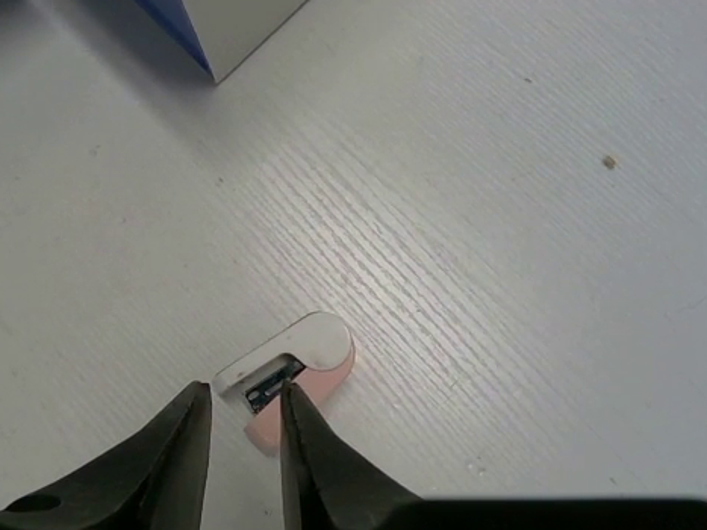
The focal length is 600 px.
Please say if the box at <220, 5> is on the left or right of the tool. Left
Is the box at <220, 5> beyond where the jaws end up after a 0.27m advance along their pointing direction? No
